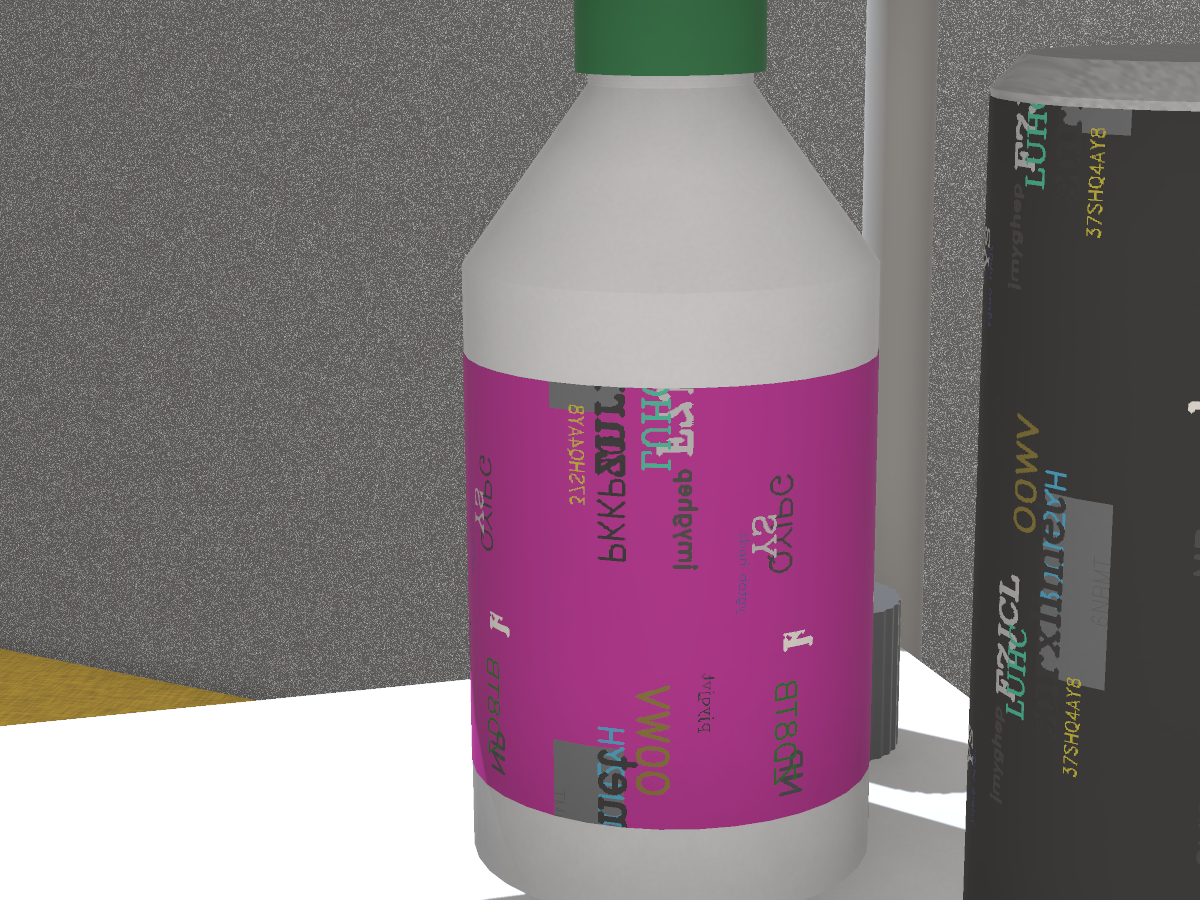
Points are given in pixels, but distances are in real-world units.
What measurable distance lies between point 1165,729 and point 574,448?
10.5 centimetres

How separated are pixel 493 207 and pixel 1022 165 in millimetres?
2838

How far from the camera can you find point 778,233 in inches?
12.60

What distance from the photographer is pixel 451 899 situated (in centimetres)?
34.2

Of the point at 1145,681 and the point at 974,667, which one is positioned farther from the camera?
the point at 974,667

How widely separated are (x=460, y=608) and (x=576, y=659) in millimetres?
2919

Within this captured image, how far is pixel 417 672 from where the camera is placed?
3.30 m

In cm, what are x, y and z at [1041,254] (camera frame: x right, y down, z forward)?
(5.0, -2.2, 24.7)

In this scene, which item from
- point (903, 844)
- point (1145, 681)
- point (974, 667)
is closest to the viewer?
point (1145, 681)

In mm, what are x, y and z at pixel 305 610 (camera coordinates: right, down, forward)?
(-461, 251, 3383)

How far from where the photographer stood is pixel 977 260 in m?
2.73

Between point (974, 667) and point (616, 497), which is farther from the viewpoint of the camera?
point (616, 497)

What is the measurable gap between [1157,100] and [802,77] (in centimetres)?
260.3

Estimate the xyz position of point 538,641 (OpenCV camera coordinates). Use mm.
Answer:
(-9, 29, 332)

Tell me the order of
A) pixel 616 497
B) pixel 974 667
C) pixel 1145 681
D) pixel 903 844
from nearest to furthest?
pixel 1145 681 → pixel 974 667 → pixel 616 497 → pixel 903 844

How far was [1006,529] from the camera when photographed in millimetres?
259

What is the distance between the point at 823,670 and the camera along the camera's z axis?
33.5 centimetres

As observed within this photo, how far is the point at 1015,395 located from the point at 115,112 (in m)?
3.26

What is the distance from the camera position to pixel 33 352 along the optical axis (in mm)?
3557

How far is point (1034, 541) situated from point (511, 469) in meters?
0.10

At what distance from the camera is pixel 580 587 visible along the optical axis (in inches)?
12.81

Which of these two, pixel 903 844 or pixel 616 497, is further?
pixel 903 844

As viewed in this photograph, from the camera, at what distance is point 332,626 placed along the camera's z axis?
336.2cm
